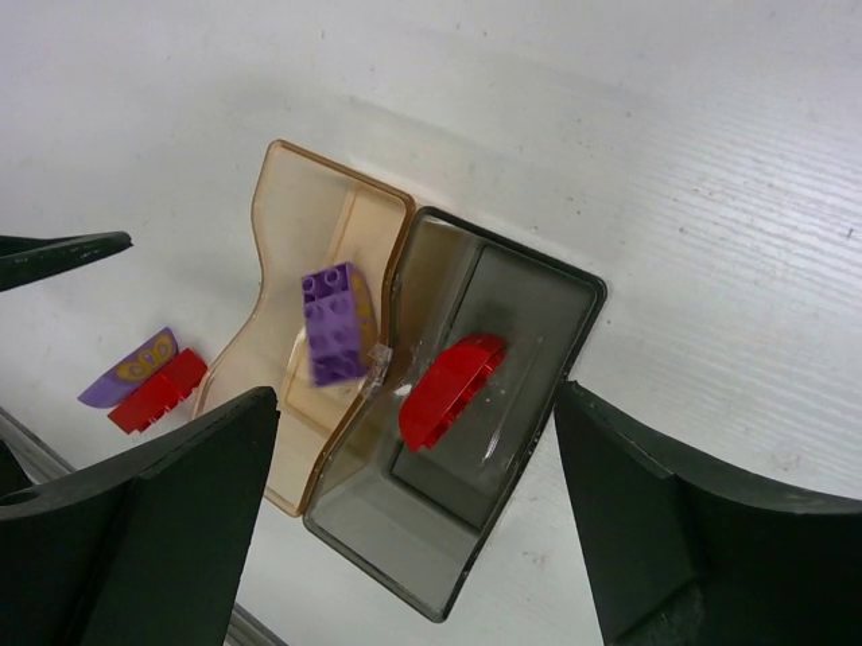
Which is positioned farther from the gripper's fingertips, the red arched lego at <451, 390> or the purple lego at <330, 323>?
The purple lego.

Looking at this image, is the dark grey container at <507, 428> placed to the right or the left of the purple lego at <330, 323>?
Right.

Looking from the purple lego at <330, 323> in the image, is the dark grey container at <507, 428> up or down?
Down.

